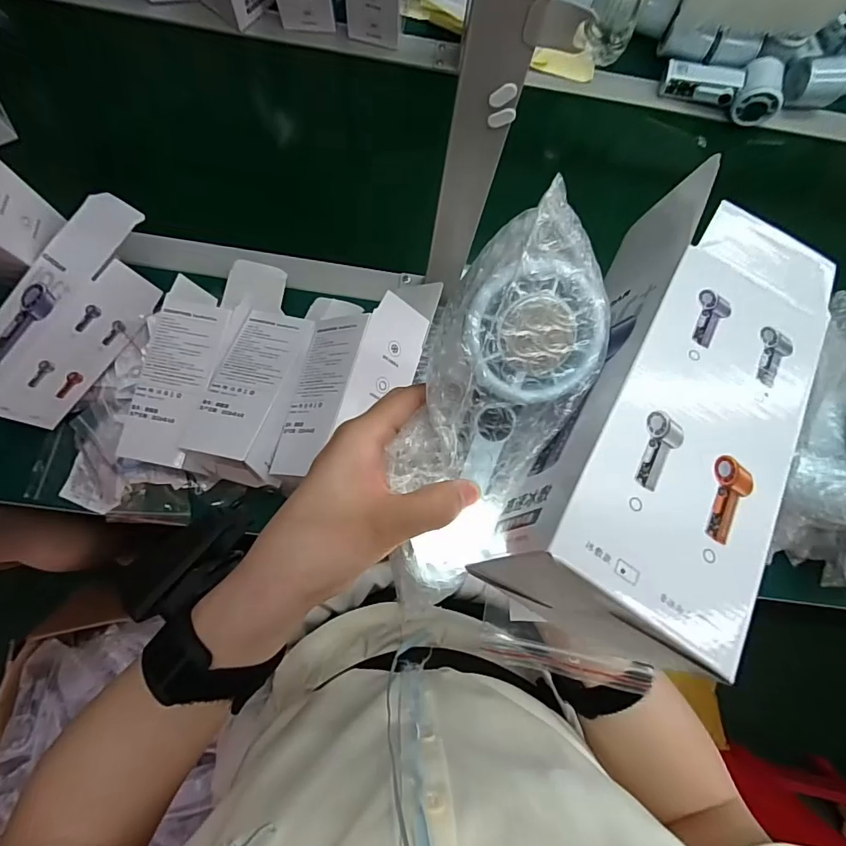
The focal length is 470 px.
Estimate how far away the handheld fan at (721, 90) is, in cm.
63.2
